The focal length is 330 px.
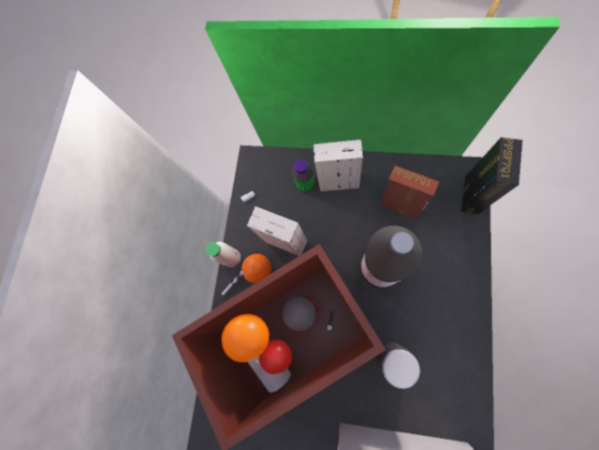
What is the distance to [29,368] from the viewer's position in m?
0.631

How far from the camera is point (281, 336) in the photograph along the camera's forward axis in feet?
2.492

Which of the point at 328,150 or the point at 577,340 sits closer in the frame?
the point at 328,150

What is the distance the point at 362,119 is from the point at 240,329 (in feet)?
2.145

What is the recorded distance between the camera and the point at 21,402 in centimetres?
62.0

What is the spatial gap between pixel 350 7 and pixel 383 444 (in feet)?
6.107

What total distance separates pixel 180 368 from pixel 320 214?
0.846m

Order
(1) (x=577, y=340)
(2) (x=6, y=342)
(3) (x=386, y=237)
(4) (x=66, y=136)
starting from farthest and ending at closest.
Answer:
(1) (x=577, y=340)
(4) (x=66, y=136)
(2) (x=6, y=342)
(3) (x=386, y=237)

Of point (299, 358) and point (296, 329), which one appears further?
point (299, 358)

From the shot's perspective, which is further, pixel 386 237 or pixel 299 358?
pixel 299 358

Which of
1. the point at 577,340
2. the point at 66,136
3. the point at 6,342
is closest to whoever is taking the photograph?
the point at 6,342

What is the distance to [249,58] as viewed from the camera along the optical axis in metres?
0.741

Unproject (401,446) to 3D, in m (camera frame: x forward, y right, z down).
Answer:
(0.611, 0.188, 0.406)

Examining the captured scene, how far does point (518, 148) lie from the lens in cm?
60.6

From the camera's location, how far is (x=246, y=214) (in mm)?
847

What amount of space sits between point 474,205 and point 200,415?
2.501 ft

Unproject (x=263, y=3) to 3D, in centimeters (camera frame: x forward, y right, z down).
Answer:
(177.3, -19.2, -117.9)

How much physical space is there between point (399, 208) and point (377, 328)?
0.276 metres

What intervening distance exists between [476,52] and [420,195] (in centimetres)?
29.8

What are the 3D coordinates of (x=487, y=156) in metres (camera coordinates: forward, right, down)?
(0.670, 0.378, -0.139)

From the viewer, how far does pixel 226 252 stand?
0.728m

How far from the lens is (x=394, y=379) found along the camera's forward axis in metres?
0.585

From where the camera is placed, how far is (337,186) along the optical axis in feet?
2.644
